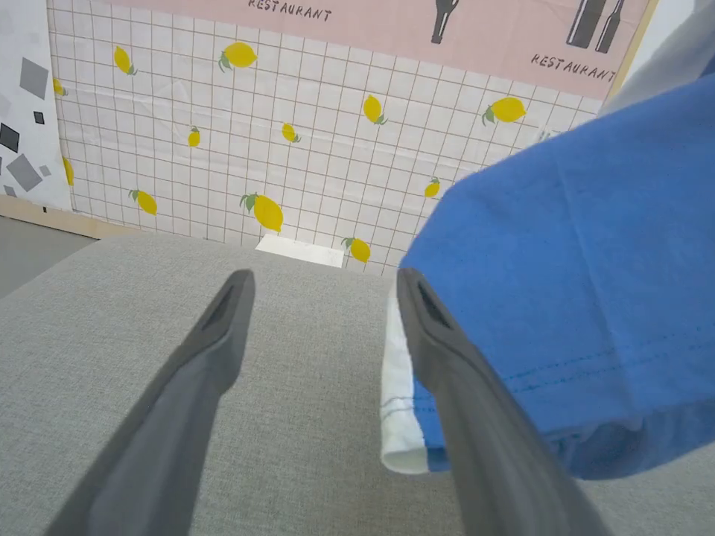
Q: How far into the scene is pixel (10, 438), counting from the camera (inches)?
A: 7.3 in
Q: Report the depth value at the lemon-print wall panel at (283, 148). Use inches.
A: 33.2 in
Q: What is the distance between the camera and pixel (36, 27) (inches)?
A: 27.8 in
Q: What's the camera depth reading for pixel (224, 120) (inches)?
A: 32.0 in
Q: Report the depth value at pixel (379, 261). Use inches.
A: 38.6 in
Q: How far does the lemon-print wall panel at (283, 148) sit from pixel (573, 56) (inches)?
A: 24.7 in
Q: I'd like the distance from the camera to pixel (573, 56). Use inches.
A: 29.7 in
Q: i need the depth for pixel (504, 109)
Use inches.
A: 31.5 in
